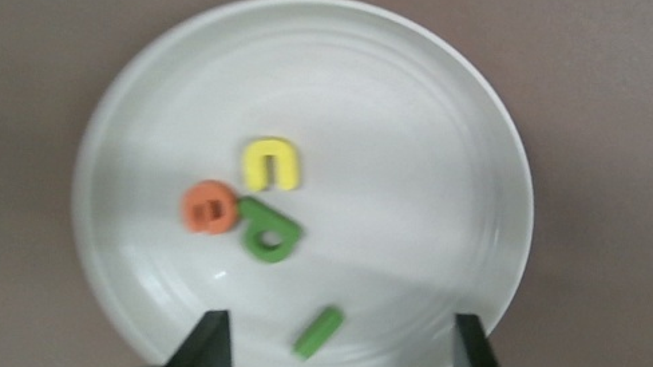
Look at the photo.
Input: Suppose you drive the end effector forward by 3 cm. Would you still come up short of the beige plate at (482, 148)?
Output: yes
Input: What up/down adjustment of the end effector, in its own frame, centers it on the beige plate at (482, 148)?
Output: 5.1 cm up
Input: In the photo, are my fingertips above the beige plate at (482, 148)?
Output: no
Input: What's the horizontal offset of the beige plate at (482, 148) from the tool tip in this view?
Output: 5.8 cm to the right
